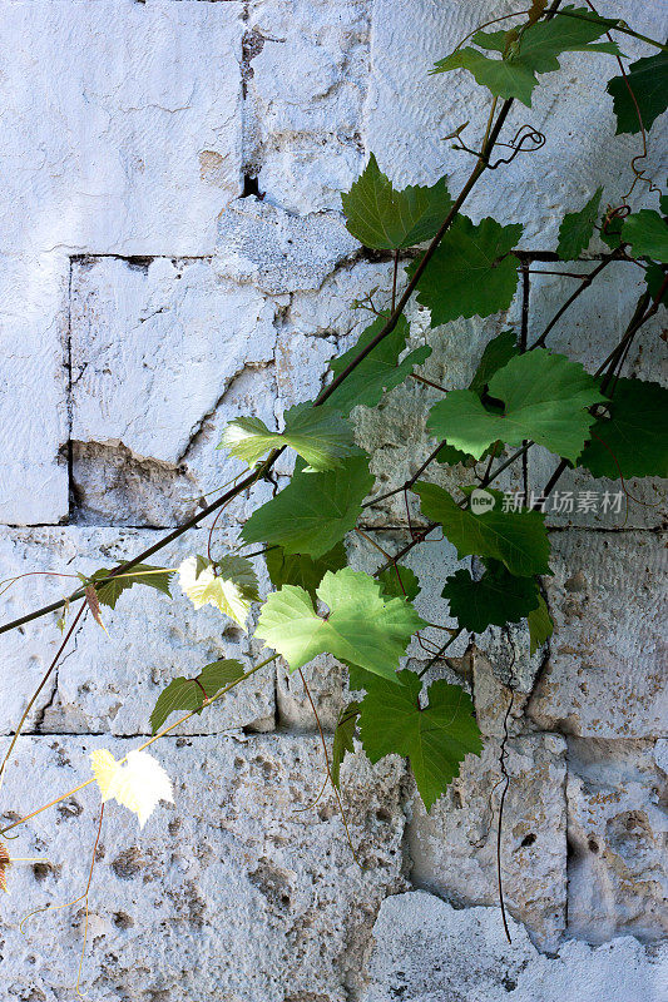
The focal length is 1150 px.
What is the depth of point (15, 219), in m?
1.10
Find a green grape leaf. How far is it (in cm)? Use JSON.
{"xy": [525, 410], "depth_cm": 82.7}
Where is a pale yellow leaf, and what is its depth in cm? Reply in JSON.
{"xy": [132, 782], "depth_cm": 86.1}
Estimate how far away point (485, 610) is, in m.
0.97
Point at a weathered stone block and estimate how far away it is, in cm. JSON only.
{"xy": [524, 834], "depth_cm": 110.2}
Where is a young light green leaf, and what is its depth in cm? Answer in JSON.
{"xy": [529, 53], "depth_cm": 87.6}
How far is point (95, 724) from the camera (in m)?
1.10
